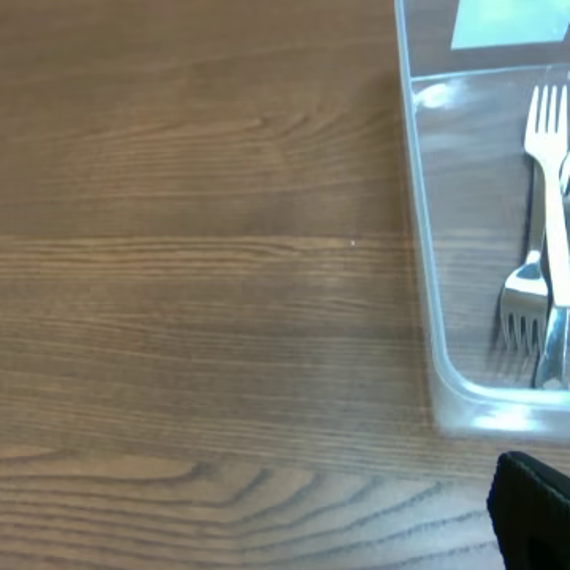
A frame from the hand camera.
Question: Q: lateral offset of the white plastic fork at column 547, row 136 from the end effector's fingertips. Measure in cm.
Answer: 21.7 right

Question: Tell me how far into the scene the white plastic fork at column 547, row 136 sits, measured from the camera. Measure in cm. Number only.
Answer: 36.4

